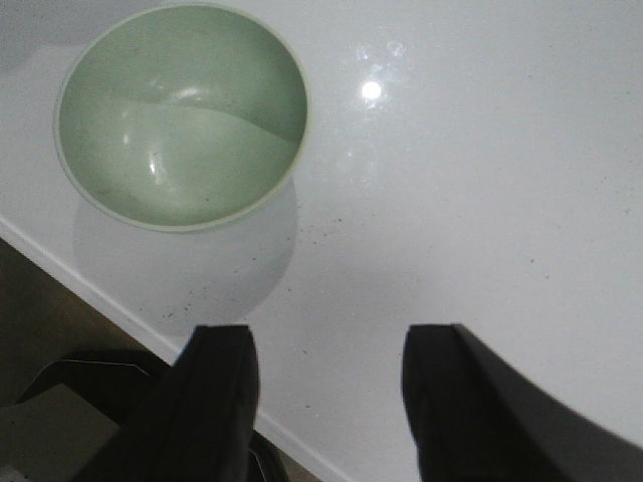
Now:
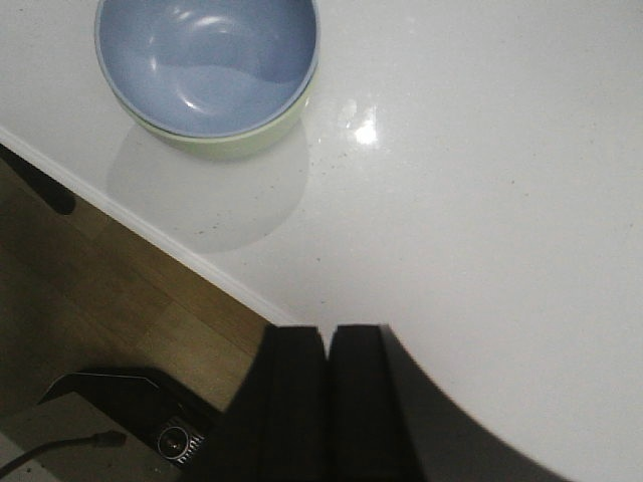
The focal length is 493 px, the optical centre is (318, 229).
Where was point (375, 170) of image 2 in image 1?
[370, 241]
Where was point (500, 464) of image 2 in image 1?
on the gripper
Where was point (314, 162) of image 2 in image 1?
[302, 230]
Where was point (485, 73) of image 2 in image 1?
[501, 124]
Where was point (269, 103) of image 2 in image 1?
[252, 162]
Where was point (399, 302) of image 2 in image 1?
[391, 403]
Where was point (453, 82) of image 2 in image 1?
[464, 134]
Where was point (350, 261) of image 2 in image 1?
[338, 352]
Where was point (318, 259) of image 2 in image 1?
[303, 349]
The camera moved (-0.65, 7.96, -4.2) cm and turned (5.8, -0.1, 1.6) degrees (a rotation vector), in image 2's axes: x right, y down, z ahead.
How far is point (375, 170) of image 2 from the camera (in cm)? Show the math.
Same point in image 1: (370, 241)
Lens distortion: small
With the camera's turn undone = (370, 241) rotated by (-5.8, 0.1, -1.6) degrees = (372, 290)
Parallax in y = 290 - 170 = 120 px
Pixels from centre = 290 - 229 = 61 px
Depth = (focal length × move down - pixels from centre × move ahead) / parallax = (493 × 7.96 - 61 × (-4.2)) / 120 = (3924.28 - (-256.2)) / 120 = 4180.48 / 120 = 34.8 cm
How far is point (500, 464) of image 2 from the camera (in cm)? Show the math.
Same point in image 1: it moves with the camera, so can't triangulate
Depth ≈ 7.1 cm
